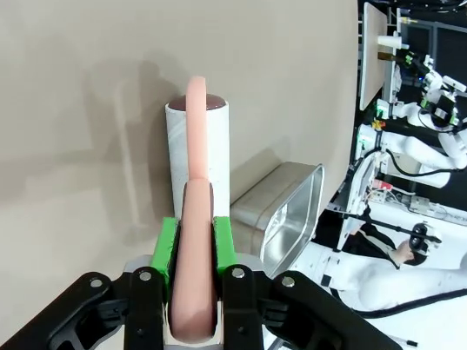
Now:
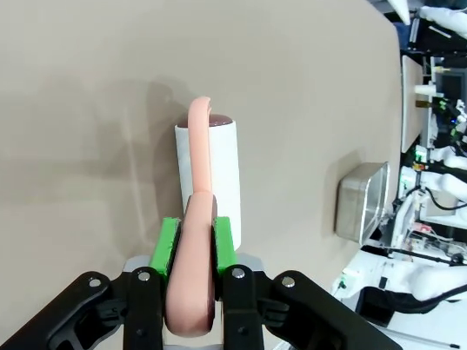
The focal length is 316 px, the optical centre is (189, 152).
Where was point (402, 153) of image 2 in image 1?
[359, 111]
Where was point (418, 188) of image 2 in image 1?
[378, 149]
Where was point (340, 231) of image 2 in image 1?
hidden
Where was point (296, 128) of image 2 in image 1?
[71, 166]
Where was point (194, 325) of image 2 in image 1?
moved
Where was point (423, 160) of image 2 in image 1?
[385, 116]
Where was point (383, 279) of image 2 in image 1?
[326, 277]
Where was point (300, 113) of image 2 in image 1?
[79, 133]
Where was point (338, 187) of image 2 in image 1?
hidden
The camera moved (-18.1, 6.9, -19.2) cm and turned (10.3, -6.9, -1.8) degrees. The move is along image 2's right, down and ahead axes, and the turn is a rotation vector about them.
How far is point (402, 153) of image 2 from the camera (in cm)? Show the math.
In image 1: (359, 111)
Lens distortion: too large to triangulate
Estimated depth ≈ 167.8 cm
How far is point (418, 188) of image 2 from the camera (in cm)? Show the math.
In image 1: (378, 149)
Lens distortion: too large to triangulate
Estimated depth ≈ 163.7 cm
